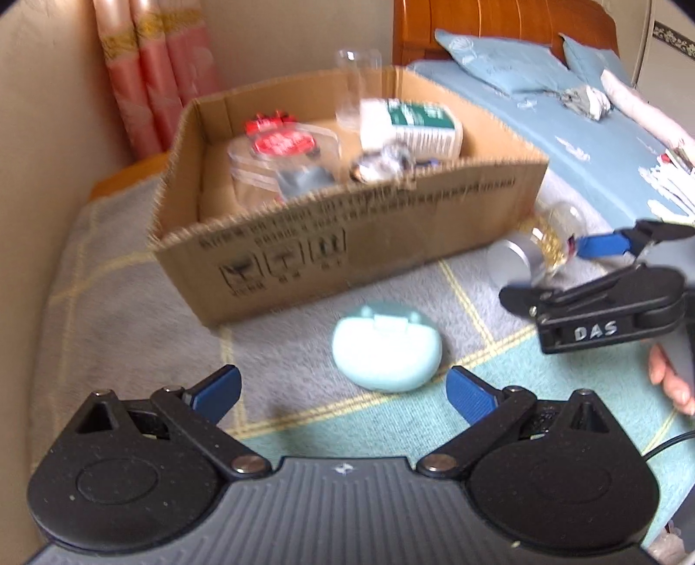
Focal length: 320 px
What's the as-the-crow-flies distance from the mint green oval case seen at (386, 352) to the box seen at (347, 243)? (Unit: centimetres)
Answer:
6.2
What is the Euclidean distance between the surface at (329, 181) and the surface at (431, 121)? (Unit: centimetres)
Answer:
13.0
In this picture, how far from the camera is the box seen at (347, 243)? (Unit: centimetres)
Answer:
17.5
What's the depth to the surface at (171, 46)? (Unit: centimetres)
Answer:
42.0
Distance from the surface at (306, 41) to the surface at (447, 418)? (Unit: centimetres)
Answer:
131.3
